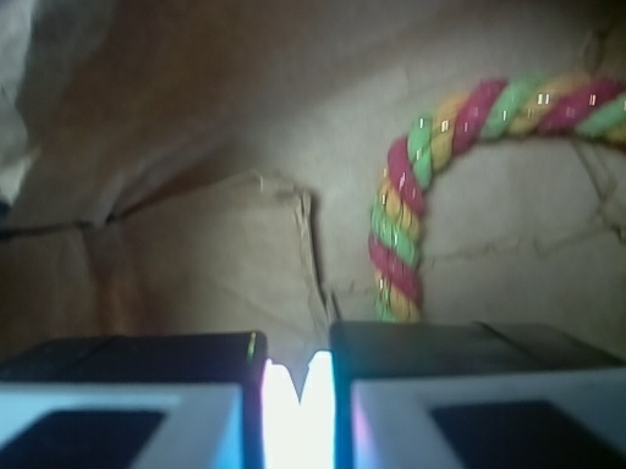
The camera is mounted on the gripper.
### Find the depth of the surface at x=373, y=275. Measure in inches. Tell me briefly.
Around 6.1 inches.

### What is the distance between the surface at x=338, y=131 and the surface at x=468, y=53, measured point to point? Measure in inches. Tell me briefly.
Just about 2.1 inches.

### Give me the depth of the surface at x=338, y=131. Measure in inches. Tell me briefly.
6.1 inches.

